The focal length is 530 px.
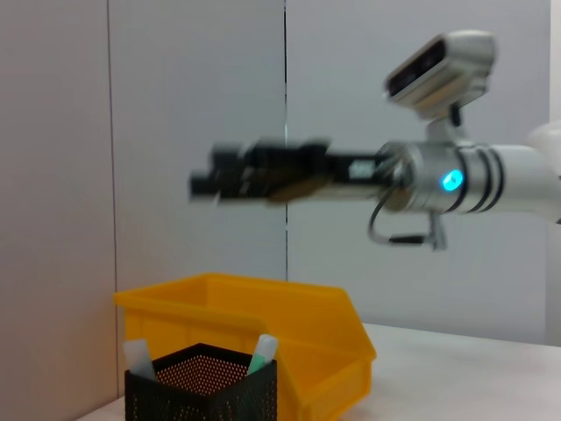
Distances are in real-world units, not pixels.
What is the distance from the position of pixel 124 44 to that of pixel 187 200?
0.20 meters

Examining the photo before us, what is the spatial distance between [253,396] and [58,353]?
0.26 m

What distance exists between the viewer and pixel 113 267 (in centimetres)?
57.0

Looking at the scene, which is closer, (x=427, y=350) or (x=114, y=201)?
(x=114, y=201)

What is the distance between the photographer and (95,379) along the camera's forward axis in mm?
553

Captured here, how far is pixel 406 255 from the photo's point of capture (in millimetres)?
861

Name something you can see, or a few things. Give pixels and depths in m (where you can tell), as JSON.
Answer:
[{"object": "yellow trash can", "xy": [255, 320], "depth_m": 0.429}, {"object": "black mesh pen holder", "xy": [202, 386]}, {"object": "green-and-white glue", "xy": [261, 352], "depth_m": 0.351}]

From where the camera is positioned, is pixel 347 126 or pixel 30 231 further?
pixel 347 126

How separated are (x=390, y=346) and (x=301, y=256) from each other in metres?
0.24

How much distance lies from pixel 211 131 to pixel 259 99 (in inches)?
5.84

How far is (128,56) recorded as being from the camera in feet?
1.91

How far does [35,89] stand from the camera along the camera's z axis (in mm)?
483

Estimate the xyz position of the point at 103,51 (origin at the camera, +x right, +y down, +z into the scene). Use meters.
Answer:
(-0.175, -0.166, 0.553)

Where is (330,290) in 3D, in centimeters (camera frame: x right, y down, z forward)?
(5.7, 8.0, 54.4)

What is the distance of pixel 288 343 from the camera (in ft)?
1.86

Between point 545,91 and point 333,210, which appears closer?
point 545,91

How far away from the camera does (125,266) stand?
0.58 m

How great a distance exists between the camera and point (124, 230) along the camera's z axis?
581mm
